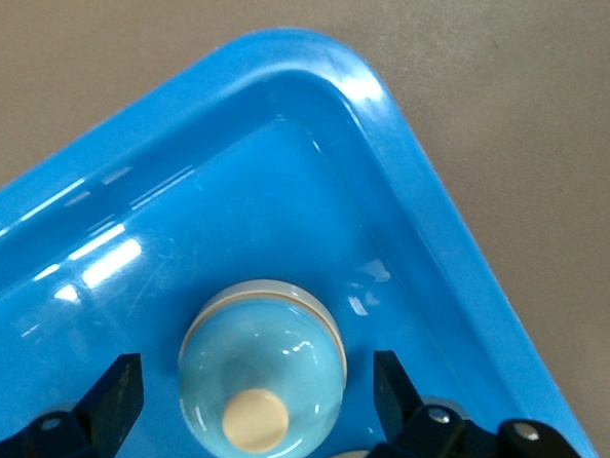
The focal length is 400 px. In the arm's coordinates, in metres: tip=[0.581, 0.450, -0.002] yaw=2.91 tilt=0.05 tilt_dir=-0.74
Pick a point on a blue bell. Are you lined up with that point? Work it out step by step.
Blue bell: at (261, 363)
Going straight down, the gripper lands at: (257, 359)
Error right in the picture ≈ 0.005 m
Error up in the picture ≈ 0.017 m
Picture right, in the arm's axes = (cos(yaw), sin(yaw)) = (cos(2.91), sin(2.91)) = (-0.973, 0.230)
Picture up, in the arm's axes = (-sin(yaw), cos(yaw)) = (-0.230, -0.973)
Move = error right × picture right + error up × picture up = 0.005 × (-0.973, 0.230) + 0.017 × (-0.230, -0.973) = (-0.009, -0.015) m
Target = tip + move = (0.581, 0.450) + (-0.009, -0.015) = (0.572, 0.435) m
Distance to move = √((-0.009)² + (-0.015)²) = 0.017 m
Lined up (within 0.02 m)? 0.017 < 0.02, so yes
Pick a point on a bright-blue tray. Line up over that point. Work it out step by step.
Bright-blue tray: at (446, 244)
Going straight down, the gripper lands at: (257, 359)
Error right in the picture ≈ 0.064 m
Error up in the picture ≈ 0.053 m
Picture right, in the arm's axes = (cos(yaw), sin(yaw)) = (cos(2.91), sin(2.91)) = (-0.973, 0.230)
Picture up, in the arm's axes = (-sin(yaw), cos(yaw)) = (-0.230, -0.973)
Move = error right × picture right + error up × picture up = 0.064 × (-0.973, 0.230) + 0.053 × (-0.230, -0.973) = (-0.074, -0.037) m
Target = tip + move = (0.581, 0.450) + (-0.074, -0.037) = (0.507, 0.413) m
Distance to move = √((-0.074)² + (-0.037)²) = 0.083 m
Lined up before moving (within 0.02 m)? 0.083 ≥ 0.02, so no
